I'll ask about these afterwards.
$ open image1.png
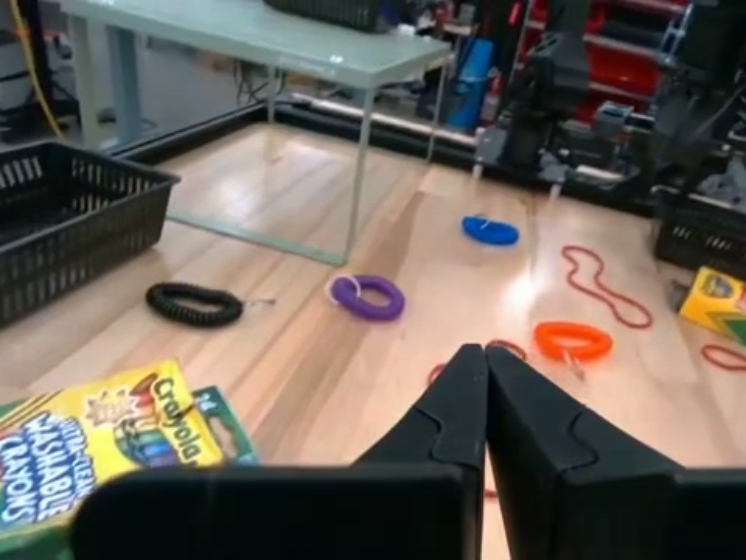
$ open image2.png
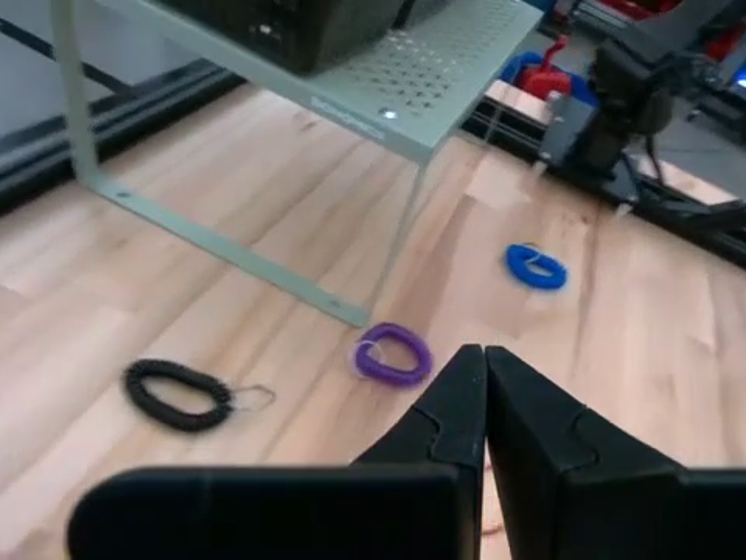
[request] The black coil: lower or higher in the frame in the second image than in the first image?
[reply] lower
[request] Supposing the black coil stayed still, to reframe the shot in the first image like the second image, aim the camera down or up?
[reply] up
